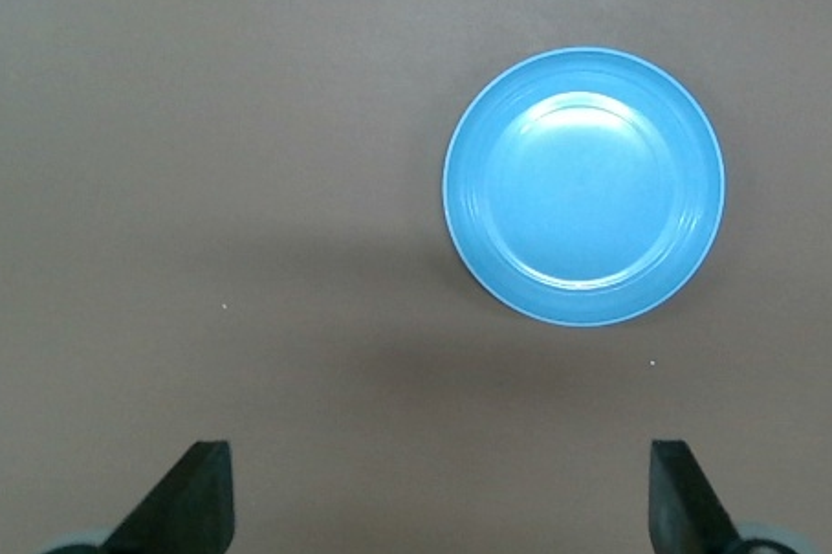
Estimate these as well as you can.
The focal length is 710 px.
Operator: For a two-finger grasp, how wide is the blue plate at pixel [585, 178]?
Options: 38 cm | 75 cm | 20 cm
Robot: 20 cm
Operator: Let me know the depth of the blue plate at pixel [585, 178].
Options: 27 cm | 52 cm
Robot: 52 cm
